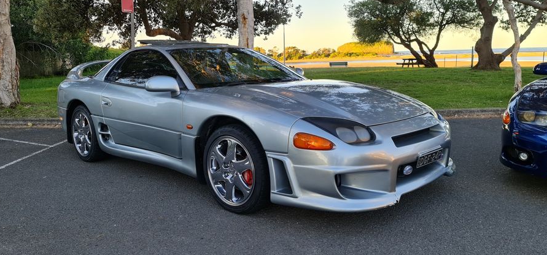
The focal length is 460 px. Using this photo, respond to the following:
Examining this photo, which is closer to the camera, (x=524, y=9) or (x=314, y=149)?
(x=314, y=149)

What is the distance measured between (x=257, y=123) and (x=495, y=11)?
26443mm

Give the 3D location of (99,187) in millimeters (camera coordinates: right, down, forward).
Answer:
(-1658, 571, 4390)

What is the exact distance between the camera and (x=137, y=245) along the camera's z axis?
308 cm

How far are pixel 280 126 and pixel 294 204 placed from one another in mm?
551

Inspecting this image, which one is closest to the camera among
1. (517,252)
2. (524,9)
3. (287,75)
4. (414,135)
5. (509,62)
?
(517,252)

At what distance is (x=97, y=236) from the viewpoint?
10.7 ft

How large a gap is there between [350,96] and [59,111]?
3.84 meters

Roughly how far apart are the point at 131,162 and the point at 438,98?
279 inches

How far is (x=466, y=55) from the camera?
60.4 metres

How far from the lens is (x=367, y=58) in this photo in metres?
51.1

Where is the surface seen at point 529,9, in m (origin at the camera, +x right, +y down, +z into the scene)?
(13.00, -6.00, 23.82)

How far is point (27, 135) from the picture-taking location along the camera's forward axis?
7.32 m

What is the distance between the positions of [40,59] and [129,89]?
20.3m

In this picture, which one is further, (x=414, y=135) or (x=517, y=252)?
(x=414, y=135)

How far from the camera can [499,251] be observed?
9.50 ft

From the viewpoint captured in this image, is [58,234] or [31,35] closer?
[58,234]

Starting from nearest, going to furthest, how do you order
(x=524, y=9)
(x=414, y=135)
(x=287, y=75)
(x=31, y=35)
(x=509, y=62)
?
(x=414, y=135), (x=287, y=75), (x=31, y=35), (x=524, y=9), (x=509, y=62)

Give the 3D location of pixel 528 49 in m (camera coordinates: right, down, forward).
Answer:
(38.51, -11.74, 70.81)

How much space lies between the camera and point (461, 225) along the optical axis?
333 cm

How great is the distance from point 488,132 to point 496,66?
15.9m

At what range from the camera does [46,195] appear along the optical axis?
4.16 meters

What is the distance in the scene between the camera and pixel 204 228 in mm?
3365
